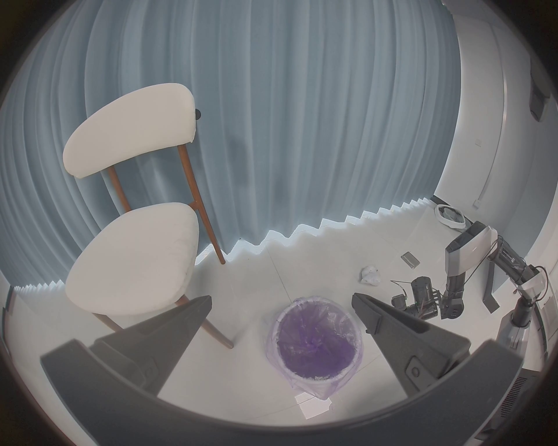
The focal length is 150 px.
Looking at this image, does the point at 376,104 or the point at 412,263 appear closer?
the point at 376,104

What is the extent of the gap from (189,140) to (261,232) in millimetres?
583

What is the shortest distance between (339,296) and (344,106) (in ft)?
2.901

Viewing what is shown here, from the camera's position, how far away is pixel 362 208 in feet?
3.465

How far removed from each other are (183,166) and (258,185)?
0.313 meters

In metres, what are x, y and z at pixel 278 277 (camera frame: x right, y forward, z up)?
(0.000, 0.726, -0.266)

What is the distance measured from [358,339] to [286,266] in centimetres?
51.4

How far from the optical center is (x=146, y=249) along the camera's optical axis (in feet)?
0.855

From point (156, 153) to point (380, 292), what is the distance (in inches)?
45.37

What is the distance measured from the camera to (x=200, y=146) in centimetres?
45.1

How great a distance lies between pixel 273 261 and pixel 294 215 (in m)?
0.281

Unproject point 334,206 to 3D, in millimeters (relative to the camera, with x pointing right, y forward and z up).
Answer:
(377, 985, 121)

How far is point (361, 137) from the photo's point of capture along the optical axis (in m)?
0.686

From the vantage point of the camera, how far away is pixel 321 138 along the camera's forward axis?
669mm

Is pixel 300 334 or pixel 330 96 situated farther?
pixel 330 96

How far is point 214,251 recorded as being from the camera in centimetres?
83.9

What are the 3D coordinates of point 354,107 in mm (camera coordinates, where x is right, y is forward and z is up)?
(389, 605, 598)

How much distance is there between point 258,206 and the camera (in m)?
0.704

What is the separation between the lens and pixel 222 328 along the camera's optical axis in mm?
513

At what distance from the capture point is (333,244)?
0.917 meters

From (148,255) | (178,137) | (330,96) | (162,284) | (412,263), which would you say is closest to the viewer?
(162,284)

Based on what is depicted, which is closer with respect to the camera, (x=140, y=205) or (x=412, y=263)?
(x=140, y=205)

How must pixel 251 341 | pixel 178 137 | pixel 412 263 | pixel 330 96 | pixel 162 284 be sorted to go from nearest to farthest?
pixel 162 284 → pixel 178 137 → pixel 251 341 → pixel 330 96 → pixel 412 263
